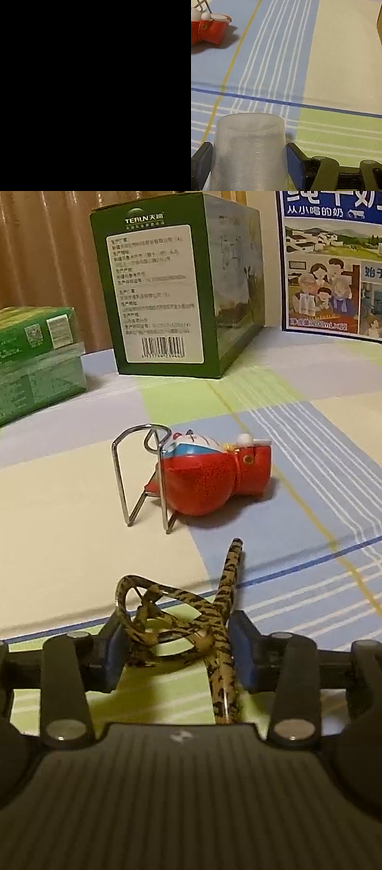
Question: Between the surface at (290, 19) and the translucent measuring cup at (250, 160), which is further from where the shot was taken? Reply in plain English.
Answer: The surface at (290, 19), by depth.

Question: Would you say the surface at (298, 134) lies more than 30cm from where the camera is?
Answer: No.

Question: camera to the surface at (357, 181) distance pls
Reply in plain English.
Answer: Looks like 8.9cm.

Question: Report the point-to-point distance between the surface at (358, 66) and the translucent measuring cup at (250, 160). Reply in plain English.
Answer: Around 15.4cm.

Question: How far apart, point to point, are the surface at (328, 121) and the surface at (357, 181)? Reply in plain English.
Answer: 10.5cm

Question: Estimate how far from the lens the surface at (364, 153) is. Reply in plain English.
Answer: 17.7cm from the camera.

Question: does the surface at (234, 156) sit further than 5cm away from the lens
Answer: Yes.

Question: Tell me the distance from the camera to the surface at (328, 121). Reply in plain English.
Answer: About 19.3cm.

